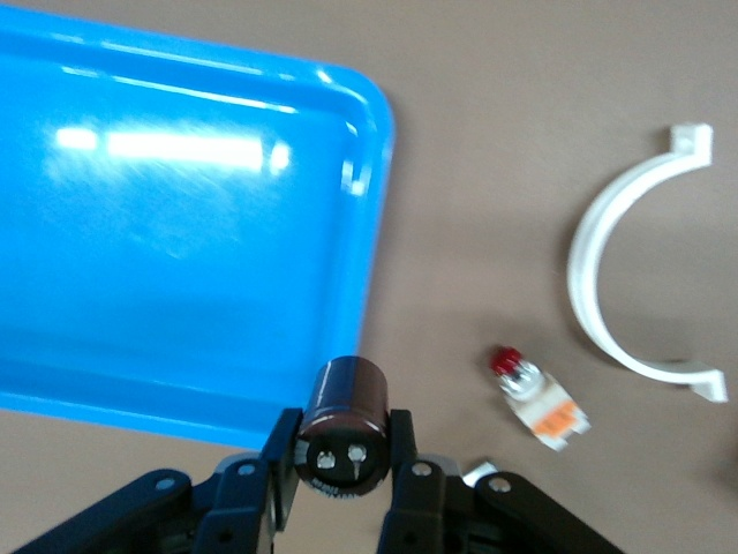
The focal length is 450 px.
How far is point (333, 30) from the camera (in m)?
0.29
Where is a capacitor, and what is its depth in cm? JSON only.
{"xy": [341, 429], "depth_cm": 13.2}
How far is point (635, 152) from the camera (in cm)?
31.0
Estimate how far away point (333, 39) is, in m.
0.29
